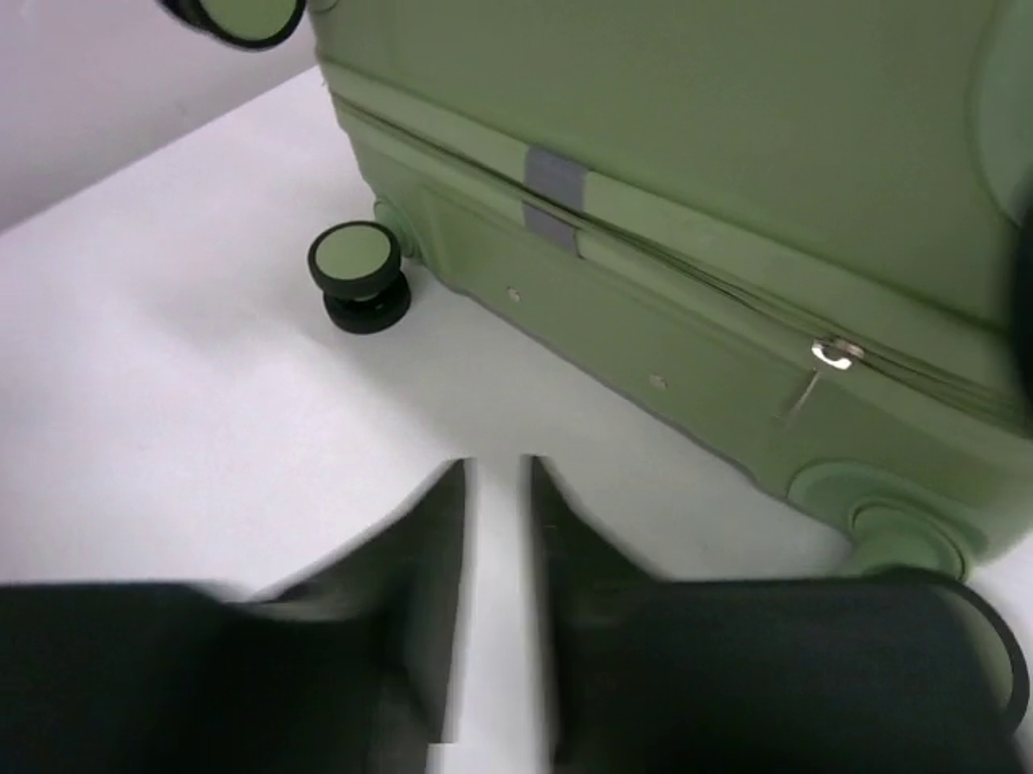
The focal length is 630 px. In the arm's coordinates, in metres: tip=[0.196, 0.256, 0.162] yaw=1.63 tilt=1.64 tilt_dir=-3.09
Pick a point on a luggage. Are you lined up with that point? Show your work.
Luggage: at (748, 208)
Where the gripper would land if it went straight down: (551, 674)
Offset right in the picture ≈ 0.075 m
Offset up in the picture ≈ 0.078 m
Picture right, in the arm's axes = (cos(yaw), sin(yaw)) = (cos(1.63), sin(1.63)) = (-0.059, 0.998)
Picture up, in the arm's axes = (-sin(yaw), cos(yaw)) = (-0.998, -0.059)
Move = offset right × picture right + offset up × picture up = 0.075 × (-0.059, 0.998) + 0.078 × (-0.998, -0.059) = (-0.082, 0.070) m
Target = tip + move = (0.196, 0.256) + (-0.082, 0.070) = (0.114, 0.326) m
Length of the move = √((-0.082)² + 0.070²) = 0.108 m
Lined up (within 0.02 m)? 0.108 ≥ 0.02, so no
